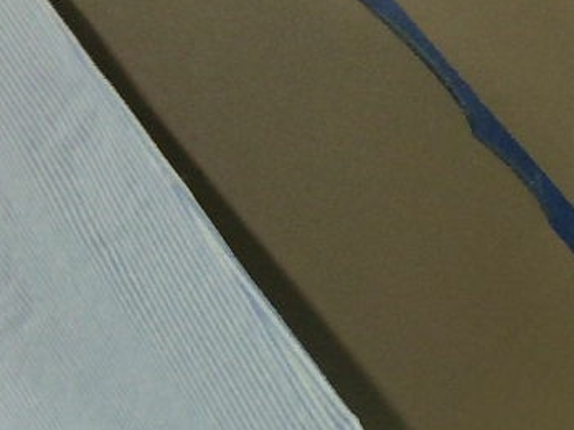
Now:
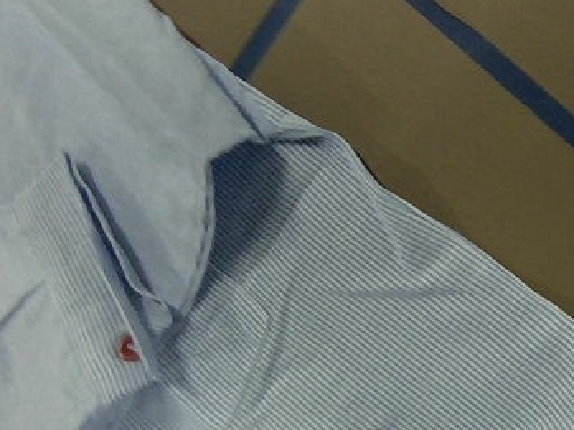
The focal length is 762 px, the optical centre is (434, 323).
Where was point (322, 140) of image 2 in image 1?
out of view
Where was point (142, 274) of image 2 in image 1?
out of view
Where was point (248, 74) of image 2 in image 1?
out of view
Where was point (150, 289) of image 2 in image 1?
out of view
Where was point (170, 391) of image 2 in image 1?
out of view
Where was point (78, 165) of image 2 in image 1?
out of view
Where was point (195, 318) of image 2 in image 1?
out of view
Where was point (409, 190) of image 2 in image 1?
out of view
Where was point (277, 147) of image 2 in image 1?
out of view
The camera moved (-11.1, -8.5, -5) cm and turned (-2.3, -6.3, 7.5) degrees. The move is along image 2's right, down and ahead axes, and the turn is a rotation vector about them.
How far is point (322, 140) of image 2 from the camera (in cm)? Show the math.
In image 1: out of view, so can't triangulate
Estimated depth ~ 33.5 cm
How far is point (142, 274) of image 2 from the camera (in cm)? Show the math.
In image 1: out of view, so can't triangulate
Estimated depth ~ 36.2 cm
